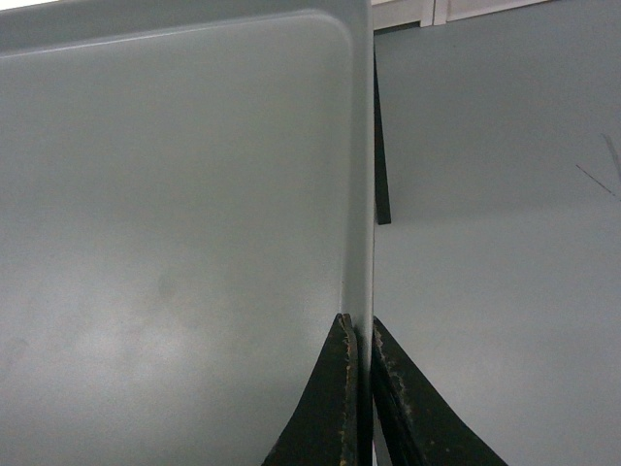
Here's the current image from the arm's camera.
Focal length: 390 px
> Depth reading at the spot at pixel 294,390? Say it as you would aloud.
ten centimetres
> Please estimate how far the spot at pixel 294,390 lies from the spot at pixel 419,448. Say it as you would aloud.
four centimetres
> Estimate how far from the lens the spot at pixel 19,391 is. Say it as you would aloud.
twelve centimetres
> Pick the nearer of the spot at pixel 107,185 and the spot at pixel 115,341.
the spot at pixel 115,341
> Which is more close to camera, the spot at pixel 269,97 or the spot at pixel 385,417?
the spot at pixel 385,417
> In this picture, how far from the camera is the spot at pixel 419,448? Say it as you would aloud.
six centimetres
